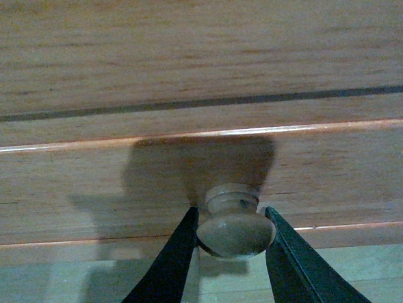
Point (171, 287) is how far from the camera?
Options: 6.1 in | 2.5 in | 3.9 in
2.5 in
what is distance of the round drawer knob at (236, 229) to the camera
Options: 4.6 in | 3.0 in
3.0 in
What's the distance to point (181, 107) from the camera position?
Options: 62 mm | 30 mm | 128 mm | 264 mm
62 mm
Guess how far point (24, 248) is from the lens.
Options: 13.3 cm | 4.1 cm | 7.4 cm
13.3 cm
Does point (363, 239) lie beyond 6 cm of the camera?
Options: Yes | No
Yes
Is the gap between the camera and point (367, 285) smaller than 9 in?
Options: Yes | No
No
